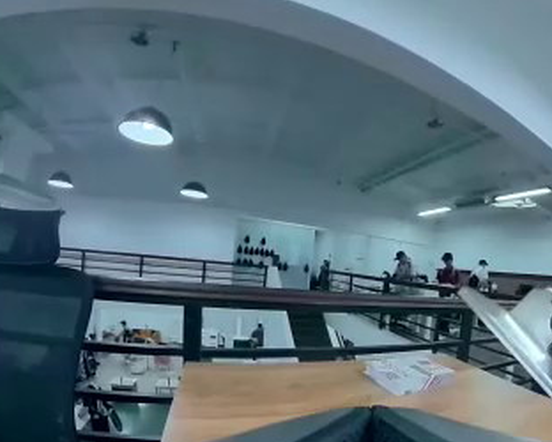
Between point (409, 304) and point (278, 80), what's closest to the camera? point (409, 304)
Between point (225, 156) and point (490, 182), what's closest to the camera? point (490, 182)
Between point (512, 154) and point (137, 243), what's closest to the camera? point (512, 154)
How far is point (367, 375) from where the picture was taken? 2.3 ft
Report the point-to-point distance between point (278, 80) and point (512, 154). 14.6 ft
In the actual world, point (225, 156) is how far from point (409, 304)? 22.7 ft
